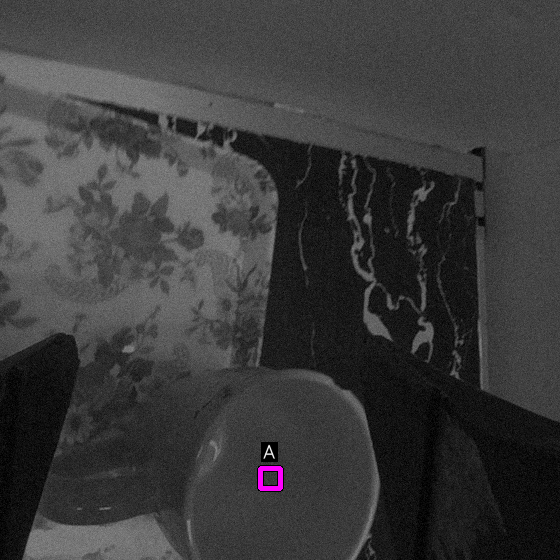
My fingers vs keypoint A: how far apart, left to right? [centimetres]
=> 2.2 cm to the right
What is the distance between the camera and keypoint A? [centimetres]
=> around 23.1 cm
